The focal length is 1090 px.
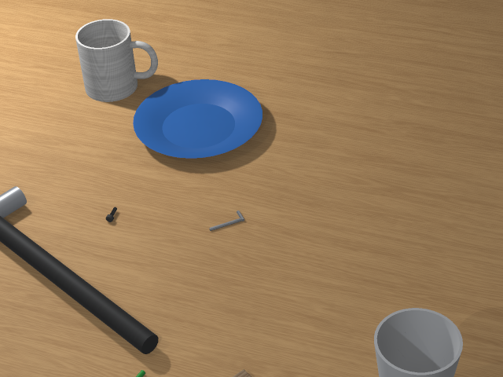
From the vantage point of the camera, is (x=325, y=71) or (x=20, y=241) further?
(x=325, y=71)

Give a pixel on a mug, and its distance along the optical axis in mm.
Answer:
(112, 63), 1533 mm

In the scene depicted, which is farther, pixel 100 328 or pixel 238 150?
pixel 238 150

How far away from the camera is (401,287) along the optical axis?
49.87 inches

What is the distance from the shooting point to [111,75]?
1.545 metres

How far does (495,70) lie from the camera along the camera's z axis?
62.35 inches

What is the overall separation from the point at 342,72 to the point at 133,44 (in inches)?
12.12

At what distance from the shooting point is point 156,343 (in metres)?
1.211

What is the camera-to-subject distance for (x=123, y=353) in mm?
1213

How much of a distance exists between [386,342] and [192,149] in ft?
1.561

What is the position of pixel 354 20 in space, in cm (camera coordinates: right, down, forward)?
(16.0, -26.2, 170.3)

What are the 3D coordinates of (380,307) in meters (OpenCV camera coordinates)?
(0.147, 0.136, 1.245)

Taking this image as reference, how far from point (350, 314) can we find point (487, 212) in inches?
9.59

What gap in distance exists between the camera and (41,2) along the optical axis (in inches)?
70.59

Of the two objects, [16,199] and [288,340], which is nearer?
[288,340]

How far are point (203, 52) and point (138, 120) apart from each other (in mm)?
206

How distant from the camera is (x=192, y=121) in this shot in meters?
1.522

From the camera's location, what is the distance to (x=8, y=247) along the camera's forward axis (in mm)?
1341
